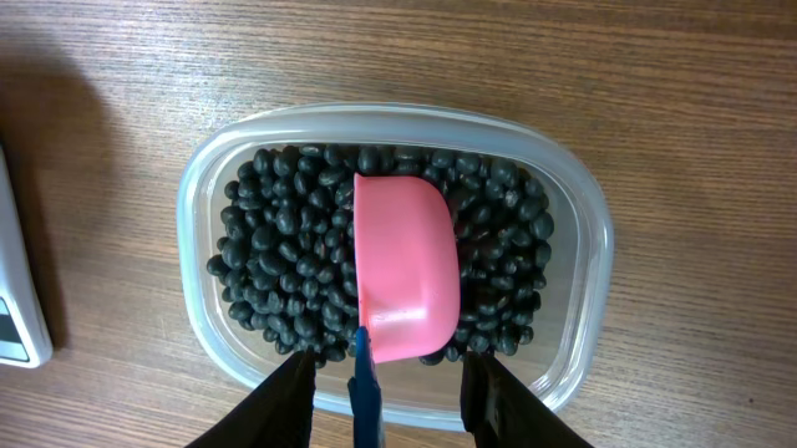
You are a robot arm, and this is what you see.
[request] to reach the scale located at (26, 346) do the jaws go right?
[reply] No
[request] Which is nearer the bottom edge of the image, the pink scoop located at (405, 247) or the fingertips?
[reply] The fingertips are nearer the bottom of the image than the pink scoop located at (405, 247).
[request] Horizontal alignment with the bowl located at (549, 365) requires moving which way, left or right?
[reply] It's right for the bowl located at (549, 365).
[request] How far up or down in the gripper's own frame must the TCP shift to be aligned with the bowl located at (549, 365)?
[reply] The up/down move of the end effector in its own frame that lines it up with the bowl located at (549, 365) is 4.1 cm down.
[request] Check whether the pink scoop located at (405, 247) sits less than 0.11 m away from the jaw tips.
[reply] Yes
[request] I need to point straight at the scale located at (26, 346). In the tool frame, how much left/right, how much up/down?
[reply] Go 25.1 cm to the left and 11.8 cm down.
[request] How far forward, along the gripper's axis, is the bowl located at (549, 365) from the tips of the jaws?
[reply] Approx. 4.4 cm.
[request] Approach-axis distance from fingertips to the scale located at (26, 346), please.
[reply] About 13.9 cm along the axis.
